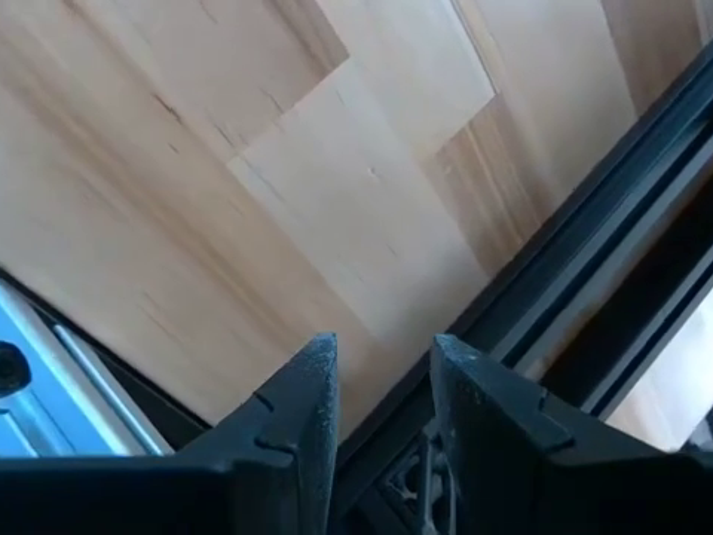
[request] how far away is the spot at (11,349) from the camera in this shot
A rough figure will do. Answer in a sentence.
[reply] The scene depth at the spot at (11,349) is 0.10 meters.
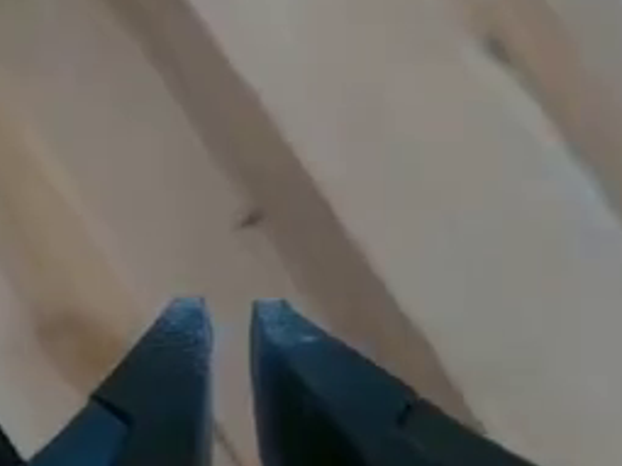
[request] how far away is the spot at (32,389) from the camera in this shot
A rough figure will do. Answer in a sentence.
[reply] The scene depth at the spot at (32,389) is 0.17 meters.
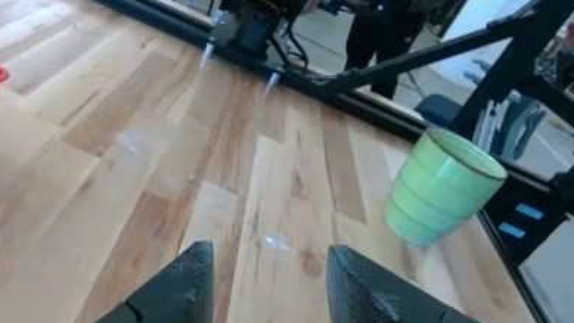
[request] how far away is the spot at (551,263) from the camera in this shot
A rough figure will do. Answer in a sentence.
[reply] The scene depth at the spot at (551,263) is 2.35 meters.
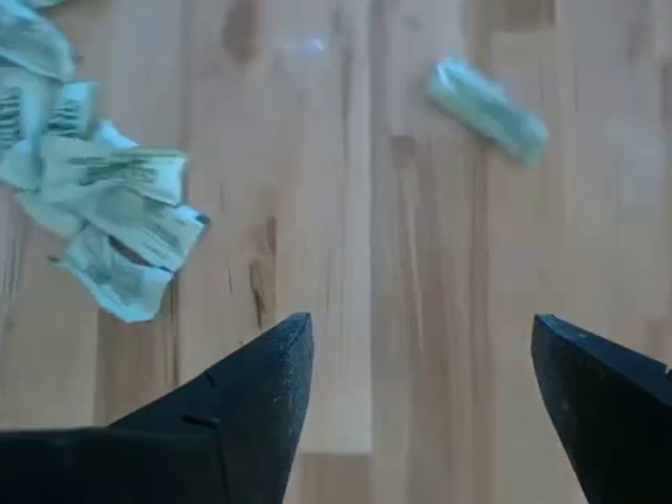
[request] how far away is the spot at (436,423) from the camera in this shot
A rough figure will do. Answer in a sentence.
[reply] The scene depth at the spot at (436,423) is 0.19 meters.
